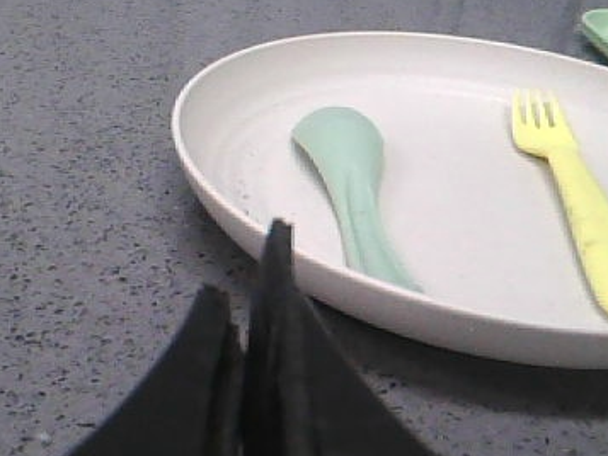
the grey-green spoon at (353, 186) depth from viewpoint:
30 cm
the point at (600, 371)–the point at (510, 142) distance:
15 cm
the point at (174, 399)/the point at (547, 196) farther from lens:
the point at (547, 196)
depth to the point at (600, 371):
25 cm
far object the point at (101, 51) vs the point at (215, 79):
the point at (101, 51)
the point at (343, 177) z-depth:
31 cm
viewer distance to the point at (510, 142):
37 cm
